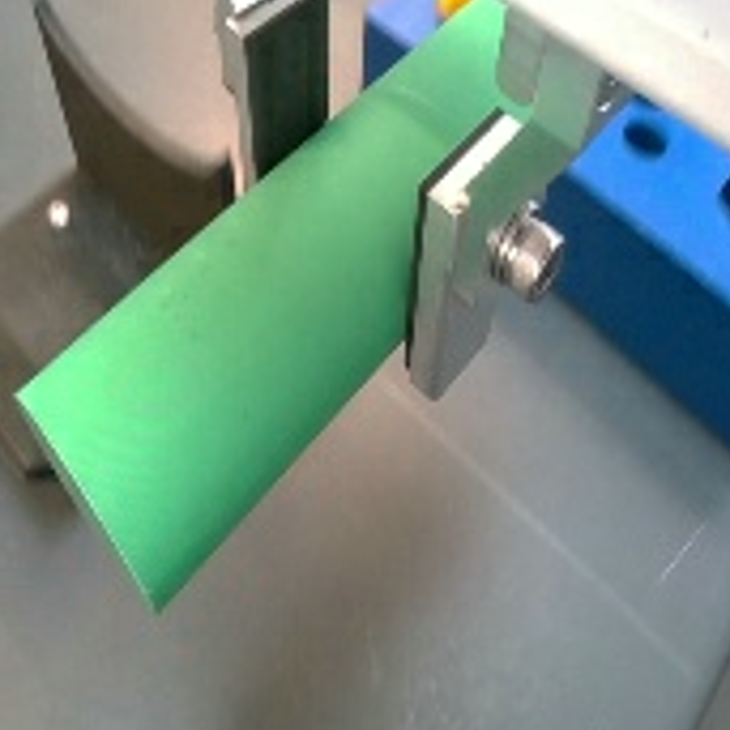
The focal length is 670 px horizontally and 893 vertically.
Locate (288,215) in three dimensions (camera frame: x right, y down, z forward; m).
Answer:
(-0.014, -0.020, 0.119)

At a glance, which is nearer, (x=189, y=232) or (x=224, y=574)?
(x=224, y=574)

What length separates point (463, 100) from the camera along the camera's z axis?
136 mm

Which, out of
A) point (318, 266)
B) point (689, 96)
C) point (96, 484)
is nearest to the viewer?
point (689, 96)

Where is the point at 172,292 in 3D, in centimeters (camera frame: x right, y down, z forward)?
(-3.2, -0.9, 11.1)

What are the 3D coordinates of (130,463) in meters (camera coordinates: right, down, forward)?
(-0.036, 0.011, 0.099)

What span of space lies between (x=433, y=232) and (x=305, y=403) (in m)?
0.031

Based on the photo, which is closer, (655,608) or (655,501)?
(655,608)

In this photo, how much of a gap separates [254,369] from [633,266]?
0.216 m

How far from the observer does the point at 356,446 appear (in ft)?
0.904

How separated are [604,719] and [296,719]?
106mm

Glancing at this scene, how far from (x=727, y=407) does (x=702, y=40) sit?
0.795 feet

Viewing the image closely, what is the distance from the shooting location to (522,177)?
4.34 inches

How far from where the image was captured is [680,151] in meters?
0.291

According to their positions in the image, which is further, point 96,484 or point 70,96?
point 70,96

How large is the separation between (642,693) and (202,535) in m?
0.191

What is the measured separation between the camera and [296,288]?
4.50 inches

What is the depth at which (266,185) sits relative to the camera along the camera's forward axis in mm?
125

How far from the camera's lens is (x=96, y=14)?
0.405 metres

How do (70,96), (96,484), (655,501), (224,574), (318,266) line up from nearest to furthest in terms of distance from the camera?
(96,484)
(318,266)
(224,574)
(655,501)
(70,96)

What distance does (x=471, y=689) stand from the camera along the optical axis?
0.764ft

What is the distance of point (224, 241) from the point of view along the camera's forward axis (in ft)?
0.384

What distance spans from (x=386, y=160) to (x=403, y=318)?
0.074ft
